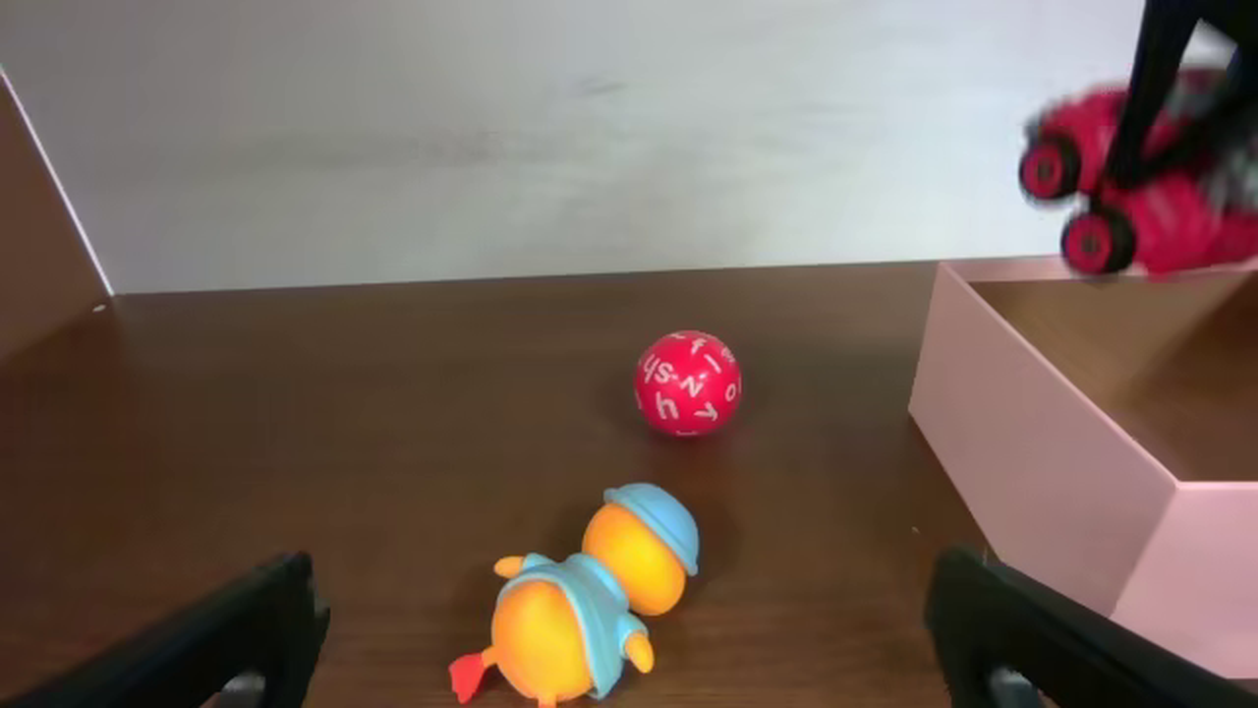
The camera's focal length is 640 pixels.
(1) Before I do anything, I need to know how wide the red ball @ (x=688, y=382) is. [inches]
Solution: Around 2.4in across.
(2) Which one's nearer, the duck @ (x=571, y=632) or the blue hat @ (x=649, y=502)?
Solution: That's the duck.
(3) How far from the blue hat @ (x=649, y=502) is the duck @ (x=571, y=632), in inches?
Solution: That's roughly 2.7in.
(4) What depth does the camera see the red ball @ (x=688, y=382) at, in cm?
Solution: Looks like 37.0cm.
